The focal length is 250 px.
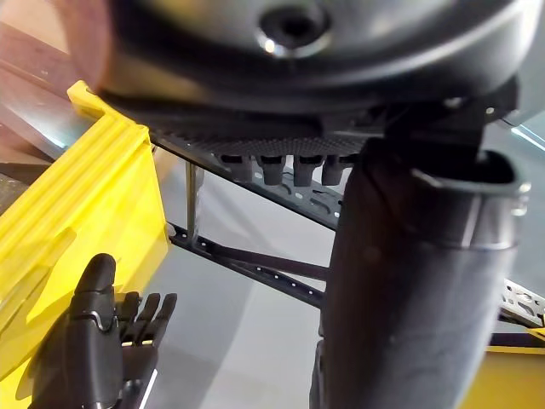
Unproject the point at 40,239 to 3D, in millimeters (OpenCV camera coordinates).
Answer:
(-213, 15, 220)

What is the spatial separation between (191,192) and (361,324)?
39.0 centimetres

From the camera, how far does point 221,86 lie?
0.04 meters

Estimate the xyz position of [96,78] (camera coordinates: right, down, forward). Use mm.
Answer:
(-35, -27, 47)

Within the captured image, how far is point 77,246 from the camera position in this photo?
26.5 centimetres

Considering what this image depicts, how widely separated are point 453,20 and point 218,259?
29.58 inches

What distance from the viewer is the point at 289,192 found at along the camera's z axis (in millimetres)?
330

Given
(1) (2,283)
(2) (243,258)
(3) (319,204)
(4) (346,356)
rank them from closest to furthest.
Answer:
(4) (346,356) → (1) (2,283) → (3) (319,204) → (2) (243,258)

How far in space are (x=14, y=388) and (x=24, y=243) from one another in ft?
0.54

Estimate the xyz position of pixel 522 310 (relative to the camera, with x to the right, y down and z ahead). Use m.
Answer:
(0.357, 0.134, 0.381)

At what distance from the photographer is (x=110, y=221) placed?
12.05 inches

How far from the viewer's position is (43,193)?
0.767ft

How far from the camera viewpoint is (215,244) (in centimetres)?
74.6

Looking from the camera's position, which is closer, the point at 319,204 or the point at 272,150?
the point at 272,150

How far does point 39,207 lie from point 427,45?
0.31m

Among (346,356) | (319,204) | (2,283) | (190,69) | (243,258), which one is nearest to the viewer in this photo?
(190,69)

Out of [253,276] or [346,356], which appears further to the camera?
[253,276]

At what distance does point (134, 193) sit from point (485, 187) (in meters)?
0.37

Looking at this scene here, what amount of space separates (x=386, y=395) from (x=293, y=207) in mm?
279

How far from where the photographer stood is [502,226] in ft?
0.14

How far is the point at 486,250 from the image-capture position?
4.6cm

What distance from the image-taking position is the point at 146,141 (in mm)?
295

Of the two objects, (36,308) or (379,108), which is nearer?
(379,108)
